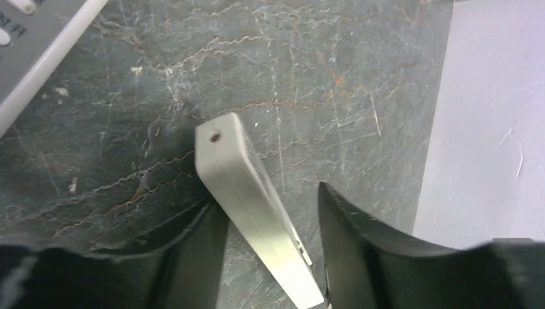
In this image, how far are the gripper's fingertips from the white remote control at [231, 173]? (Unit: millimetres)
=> 48 mm.
